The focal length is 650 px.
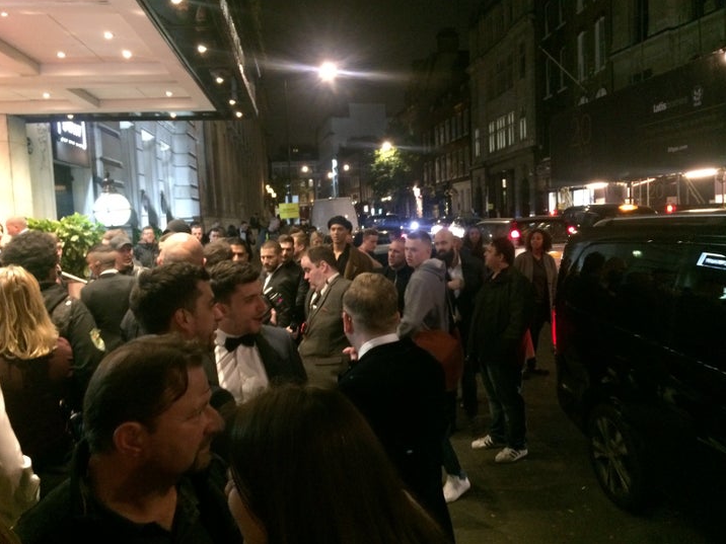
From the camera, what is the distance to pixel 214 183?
3385 centimetres

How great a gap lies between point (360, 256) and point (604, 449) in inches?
145

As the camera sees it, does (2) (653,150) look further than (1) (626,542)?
Yes

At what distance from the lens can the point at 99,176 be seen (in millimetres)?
15572

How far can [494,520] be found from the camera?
4.84 m

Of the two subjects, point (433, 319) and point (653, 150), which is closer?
point (433, 319)

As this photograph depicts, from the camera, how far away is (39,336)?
331 cm

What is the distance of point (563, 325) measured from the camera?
221 inches

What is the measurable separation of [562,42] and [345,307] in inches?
1500

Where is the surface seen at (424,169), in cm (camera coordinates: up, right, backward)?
(1120, 671, -7157)

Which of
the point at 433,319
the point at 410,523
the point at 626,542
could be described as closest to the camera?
the point at 410,523

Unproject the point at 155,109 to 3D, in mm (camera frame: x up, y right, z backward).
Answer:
(3154, -4031, -12721)

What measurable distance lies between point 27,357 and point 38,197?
10.4 meters

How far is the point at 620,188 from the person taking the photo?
27893 mm

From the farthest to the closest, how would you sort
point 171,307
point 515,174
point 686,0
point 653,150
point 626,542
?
point 515,174, point 686,0, point 653,150, point 626,542, point 171,307

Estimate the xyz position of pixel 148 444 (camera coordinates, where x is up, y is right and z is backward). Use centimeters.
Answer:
(-41, -51, -156)

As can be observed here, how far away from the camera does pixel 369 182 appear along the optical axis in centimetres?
7132

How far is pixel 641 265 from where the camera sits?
14.8ft

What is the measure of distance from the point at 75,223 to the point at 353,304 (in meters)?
6.57

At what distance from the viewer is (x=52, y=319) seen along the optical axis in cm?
383

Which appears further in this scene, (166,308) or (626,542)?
(626,542)

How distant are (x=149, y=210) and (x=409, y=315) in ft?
54.5

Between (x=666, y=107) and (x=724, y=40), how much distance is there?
5.50 metres
